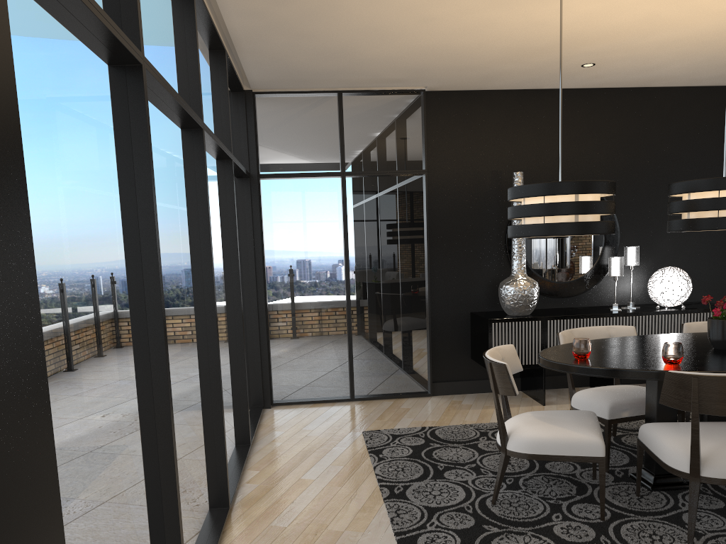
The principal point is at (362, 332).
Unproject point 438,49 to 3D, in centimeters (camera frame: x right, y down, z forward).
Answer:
(52, -196, 435)

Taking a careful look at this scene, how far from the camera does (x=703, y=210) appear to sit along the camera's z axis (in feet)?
10.4

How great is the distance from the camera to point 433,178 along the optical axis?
558cm

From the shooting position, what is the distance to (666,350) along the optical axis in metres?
3.06

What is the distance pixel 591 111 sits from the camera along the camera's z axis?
5628mm

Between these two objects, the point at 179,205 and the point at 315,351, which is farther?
the point at 315,351

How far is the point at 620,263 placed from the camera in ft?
18.0

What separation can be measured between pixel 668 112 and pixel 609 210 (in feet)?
11.0

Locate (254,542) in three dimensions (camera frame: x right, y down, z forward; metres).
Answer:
(-0.53, 1.02, 3.03)

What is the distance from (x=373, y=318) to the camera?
5.69 meters

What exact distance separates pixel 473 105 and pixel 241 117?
2029 mm

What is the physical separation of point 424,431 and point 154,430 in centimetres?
280

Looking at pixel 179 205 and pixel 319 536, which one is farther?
pixel 319 536

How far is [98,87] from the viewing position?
5.78 feet

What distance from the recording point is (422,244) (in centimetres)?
565

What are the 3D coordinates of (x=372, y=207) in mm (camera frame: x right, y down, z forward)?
(85, -1109, 5558)

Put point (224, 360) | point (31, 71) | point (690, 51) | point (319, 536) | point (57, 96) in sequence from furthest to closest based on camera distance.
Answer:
point (690, 51) > point (224, 360) > point (319, 536) > point (57, 96) > point (31, 71)

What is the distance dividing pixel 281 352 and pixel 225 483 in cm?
237

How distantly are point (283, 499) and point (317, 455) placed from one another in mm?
752

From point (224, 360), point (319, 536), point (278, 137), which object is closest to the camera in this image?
point (319, 536)

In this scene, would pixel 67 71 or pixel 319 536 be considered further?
pixel 319 536

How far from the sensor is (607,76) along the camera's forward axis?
524 cm

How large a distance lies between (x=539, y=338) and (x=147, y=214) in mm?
3868
